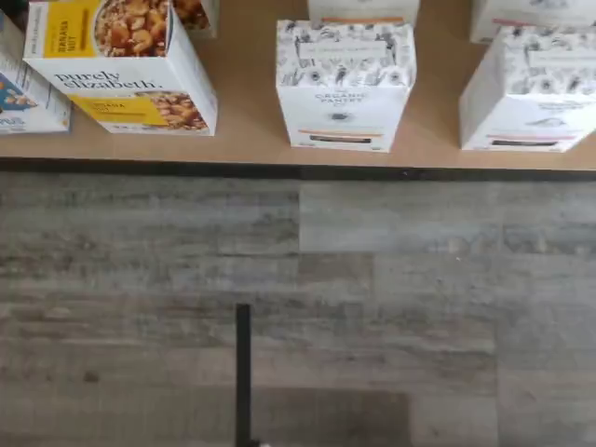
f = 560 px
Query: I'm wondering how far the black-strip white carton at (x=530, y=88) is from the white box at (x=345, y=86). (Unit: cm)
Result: 16.2
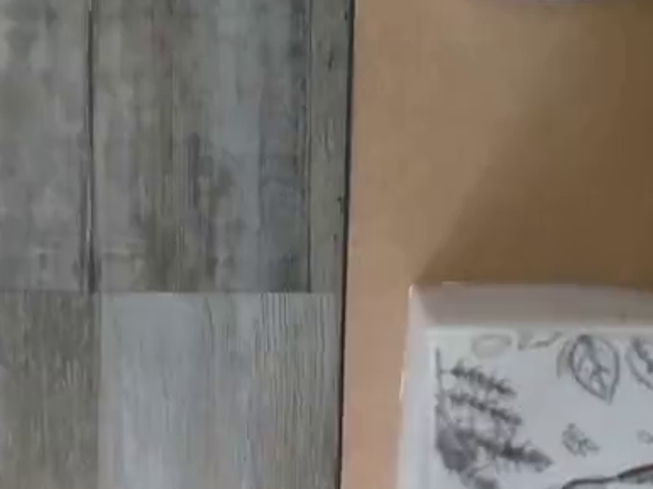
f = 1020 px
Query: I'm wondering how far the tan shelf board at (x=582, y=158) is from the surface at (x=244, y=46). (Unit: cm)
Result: 15.0
